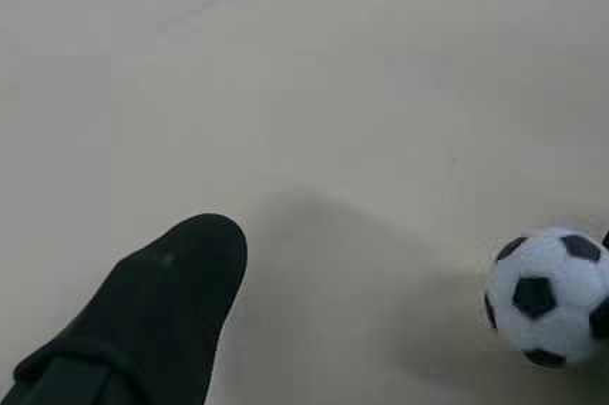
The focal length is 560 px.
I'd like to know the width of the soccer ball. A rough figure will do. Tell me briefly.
Looks like 21 mm.
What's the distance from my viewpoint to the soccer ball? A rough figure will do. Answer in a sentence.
It's 82 mm away.
